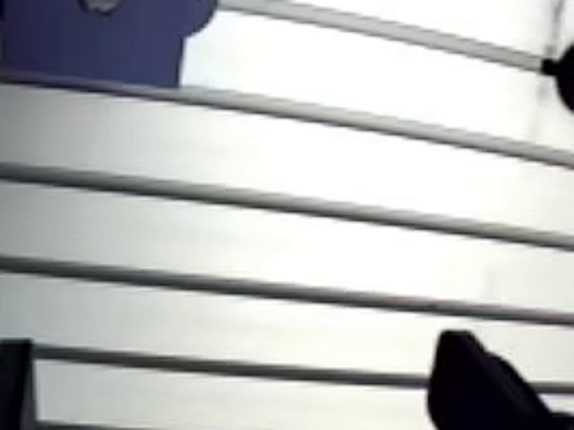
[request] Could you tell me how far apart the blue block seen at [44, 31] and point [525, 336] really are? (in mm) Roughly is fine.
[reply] 350
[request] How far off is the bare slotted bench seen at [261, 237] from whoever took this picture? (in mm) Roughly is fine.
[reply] 442
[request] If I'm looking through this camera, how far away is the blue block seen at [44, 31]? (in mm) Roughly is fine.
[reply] 313
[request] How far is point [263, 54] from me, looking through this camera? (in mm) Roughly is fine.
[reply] 410
